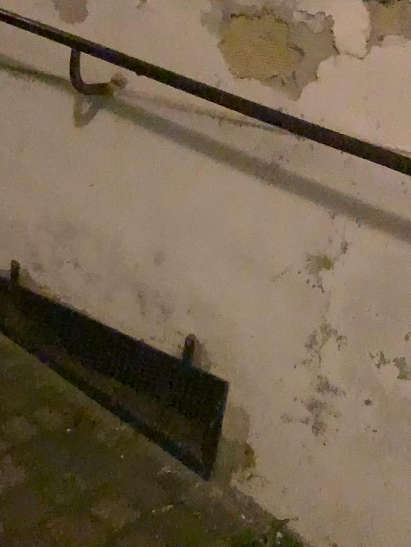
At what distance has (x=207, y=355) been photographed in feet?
5.57

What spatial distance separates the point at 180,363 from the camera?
1.78 meters

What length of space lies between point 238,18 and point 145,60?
0.23 meters

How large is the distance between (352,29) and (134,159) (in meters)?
0.54

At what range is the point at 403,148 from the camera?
135cm

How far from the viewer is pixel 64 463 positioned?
1.71 metres

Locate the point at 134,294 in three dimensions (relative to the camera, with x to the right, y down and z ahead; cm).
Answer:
(-16, 5, 179)

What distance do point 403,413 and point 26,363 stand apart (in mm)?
996

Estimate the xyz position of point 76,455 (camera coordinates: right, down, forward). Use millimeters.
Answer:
(-280, 395, 1740)

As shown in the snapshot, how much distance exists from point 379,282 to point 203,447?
684mm

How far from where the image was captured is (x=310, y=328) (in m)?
1.52

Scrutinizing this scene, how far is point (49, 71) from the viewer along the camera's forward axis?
1.83 meters

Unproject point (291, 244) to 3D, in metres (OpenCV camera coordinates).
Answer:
(0.16, -0.05, 1.51)

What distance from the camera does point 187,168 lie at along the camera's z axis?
1.62 meters

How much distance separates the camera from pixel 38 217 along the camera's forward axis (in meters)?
1.95

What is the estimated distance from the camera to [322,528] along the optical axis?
1.60 meters
